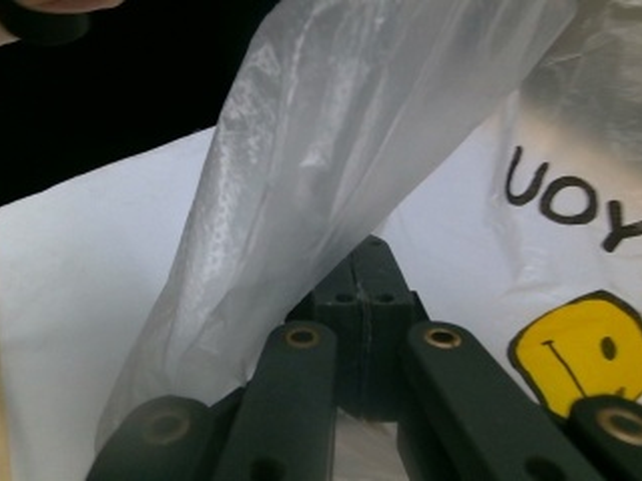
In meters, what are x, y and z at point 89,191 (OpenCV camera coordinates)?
(-0.239, -0.051, 0.440)

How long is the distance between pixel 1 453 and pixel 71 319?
0.100m

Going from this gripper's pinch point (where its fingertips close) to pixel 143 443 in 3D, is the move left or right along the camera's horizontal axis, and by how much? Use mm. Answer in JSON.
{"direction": "left", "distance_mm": 26}

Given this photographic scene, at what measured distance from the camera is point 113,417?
283 mm

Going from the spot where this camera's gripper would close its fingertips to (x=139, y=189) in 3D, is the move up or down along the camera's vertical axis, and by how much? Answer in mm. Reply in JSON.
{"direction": "up", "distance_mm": 59}

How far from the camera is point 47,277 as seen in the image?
0.371 meters

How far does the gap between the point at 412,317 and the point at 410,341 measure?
11 millimetres

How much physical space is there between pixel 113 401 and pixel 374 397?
0.894 feet

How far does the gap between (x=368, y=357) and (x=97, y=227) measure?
397mm

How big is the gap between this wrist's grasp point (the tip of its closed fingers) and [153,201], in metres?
0.359

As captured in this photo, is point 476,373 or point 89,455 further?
point 89,455

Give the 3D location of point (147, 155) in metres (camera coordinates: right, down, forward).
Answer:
(-0.192, -0.095, 0.475)

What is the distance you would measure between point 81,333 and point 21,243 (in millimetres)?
136

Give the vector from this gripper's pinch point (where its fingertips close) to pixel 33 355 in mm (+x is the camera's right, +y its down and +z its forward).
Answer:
(-224, 81, 210)

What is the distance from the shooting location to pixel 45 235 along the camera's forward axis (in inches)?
15.86

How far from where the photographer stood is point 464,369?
0.063 metres

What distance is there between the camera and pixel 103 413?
0.941 feet

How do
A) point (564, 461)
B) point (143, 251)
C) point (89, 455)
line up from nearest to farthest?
point (564, 461) → point (89, 455) → point (143, 251)

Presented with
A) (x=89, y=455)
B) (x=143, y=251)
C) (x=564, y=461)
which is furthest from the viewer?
(x=143, y=251)

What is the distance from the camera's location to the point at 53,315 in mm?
345

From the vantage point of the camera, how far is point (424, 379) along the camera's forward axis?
0.208 ft

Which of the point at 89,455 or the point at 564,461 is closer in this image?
the point at 564,461

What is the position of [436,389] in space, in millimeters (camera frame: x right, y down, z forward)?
(16, 20, 60)

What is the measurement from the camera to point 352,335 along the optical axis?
80 millimetres

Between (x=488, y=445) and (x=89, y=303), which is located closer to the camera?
(x=488, y=445)

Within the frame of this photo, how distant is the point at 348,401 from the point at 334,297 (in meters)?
0.019

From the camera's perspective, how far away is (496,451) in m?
0.048
